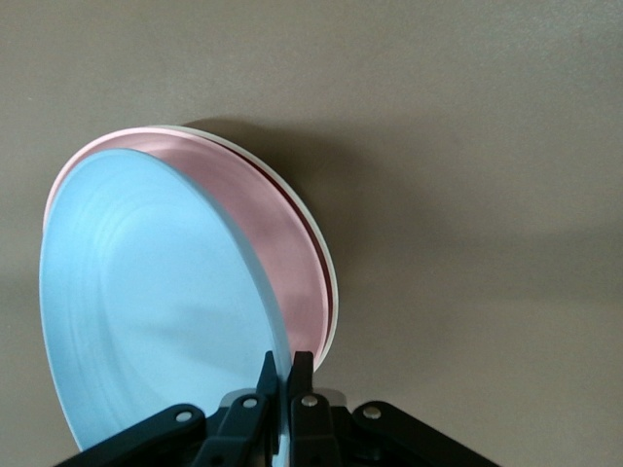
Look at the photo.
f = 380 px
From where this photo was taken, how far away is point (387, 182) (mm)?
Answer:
It's 212 millimetres away.
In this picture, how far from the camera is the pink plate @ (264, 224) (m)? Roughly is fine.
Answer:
Around 0.20 metres.
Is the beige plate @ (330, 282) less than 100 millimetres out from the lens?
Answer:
No
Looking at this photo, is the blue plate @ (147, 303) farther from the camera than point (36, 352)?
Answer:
No
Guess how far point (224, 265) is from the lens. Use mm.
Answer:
The depth is 195 millimetres.
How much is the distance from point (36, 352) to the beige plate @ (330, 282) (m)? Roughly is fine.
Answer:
0.32 metres
